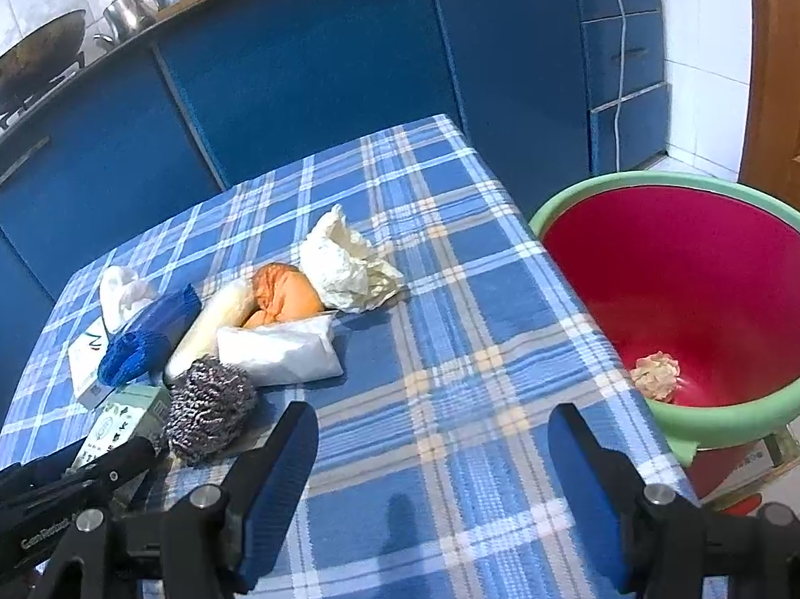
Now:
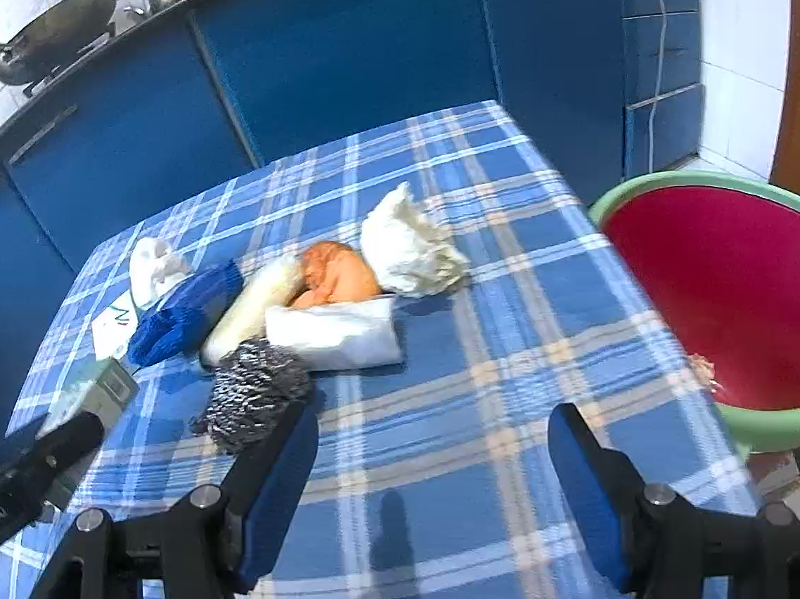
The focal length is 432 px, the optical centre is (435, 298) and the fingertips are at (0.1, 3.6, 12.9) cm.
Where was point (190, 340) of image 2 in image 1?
[154, 361]
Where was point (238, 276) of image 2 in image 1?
[196, 300]
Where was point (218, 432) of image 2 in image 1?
[177, 445]
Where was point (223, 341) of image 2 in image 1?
[180, 361]
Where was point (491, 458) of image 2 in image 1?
[421, 462]
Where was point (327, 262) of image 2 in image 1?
[274, 283]
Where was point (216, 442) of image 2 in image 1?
[177, 454]
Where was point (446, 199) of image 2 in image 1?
[390, 216]
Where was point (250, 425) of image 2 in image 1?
[204, 438]
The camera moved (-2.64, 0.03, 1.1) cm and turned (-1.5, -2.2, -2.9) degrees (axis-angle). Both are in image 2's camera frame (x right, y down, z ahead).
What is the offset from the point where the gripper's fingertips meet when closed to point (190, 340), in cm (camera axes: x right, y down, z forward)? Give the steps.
Match in image 1: (154, 361)
Lens distortion: too large to triangulate
Estimated depth ≈ 22.8 cm
Right of the camera ≈ -14.7 cm
Down from the camera ≈ 2.5 cm
Offset = (right, down, depth) − fingertips = (-14.7, 2.5, 22.8) − (0.1, 3.6, 12.9) = (-14.8, -1.1, 9.9) cm
Between the fingers? no
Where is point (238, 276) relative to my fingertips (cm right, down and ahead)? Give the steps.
Match in image 1: (196, 300)
Lens distortion: too large to triangulate
Estimated depth ≈ 25.5 cm
Right of the camera ≈ -12.6 cm
Down from the camera ≈ -1.4 cm
Offset = (right, down, depth) − fingertips = (-12.6, -1.4, 25.5) − (0.1, 3.6, 12.9) = (-12.7, -5.0, 12.6) cm
Between the fingers? no
